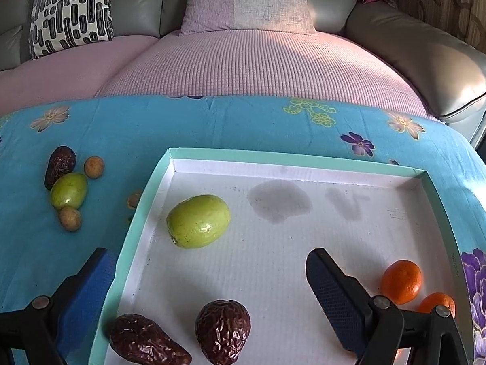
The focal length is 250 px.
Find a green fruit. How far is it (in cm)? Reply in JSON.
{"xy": [197, 222], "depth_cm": 17.8}
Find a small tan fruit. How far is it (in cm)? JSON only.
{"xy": [94, 165], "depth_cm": 26.1}
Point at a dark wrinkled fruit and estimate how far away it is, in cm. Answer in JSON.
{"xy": [136, 337], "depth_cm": 12.7}
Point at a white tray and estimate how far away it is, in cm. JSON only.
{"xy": [372, 214], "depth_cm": 20.6}
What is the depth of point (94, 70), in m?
0.556
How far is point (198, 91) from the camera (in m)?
0.423
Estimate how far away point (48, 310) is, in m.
0.061
